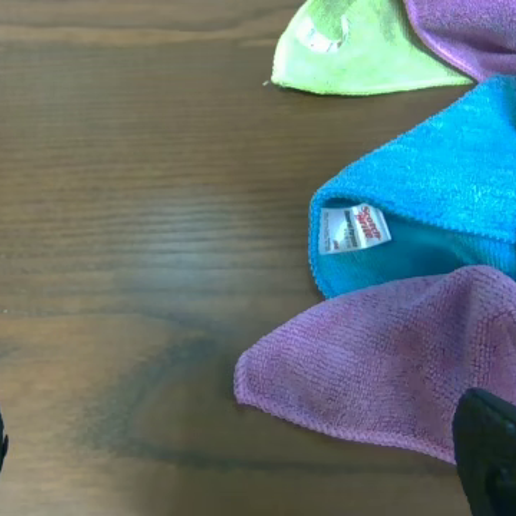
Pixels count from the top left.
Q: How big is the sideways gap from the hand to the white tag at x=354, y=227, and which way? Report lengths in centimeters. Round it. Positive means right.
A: 6
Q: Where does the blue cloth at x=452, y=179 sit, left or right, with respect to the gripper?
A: right
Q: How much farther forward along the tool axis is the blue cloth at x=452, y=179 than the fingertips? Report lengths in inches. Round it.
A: 5
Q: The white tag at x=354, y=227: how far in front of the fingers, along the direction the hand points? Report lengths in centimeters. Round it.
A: 12
